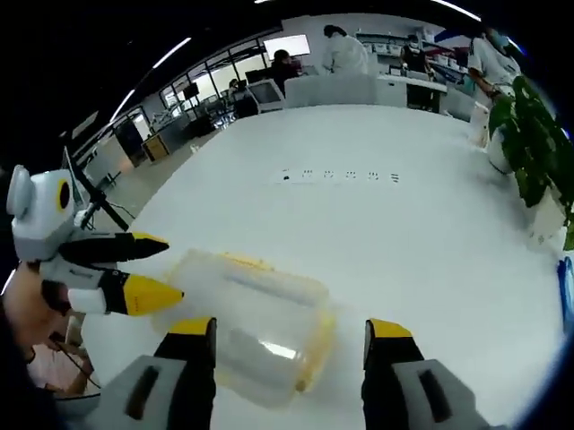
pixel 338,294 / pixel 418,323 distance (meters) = 0.100
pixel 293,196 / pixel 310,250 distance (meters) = 0.117
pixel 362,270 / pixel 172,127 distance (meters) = 5.092
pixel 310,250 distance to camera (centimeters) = 24.5
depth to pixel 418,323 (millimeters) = 147
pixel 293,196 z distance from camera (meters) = 0.324
